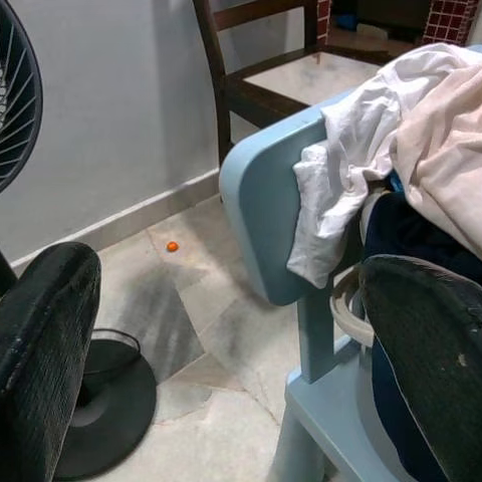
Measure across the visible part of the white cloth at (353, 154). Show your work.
Physical span ≈ 21.0 cm
Endpoints: (295, 237), (432, 44)
Span in pixels = √((432 - 295)² + (237 - 44)²) = 237 px
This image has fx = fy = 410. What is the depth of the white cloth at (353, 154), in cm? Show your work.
Depth = focal length · physical span / span in pixels = 410 · 21.0 / 237 = 36.3 cm
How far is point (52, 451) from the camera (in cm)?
7.3
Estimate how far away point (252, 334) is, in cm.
97.9
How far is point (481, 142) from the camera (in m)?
0.230
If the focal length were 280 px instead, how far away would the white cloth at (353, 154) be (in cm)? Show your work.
Depth = focal length · physical span / span in pixels = 280 · 21.0 / 237 = 24.8 cm
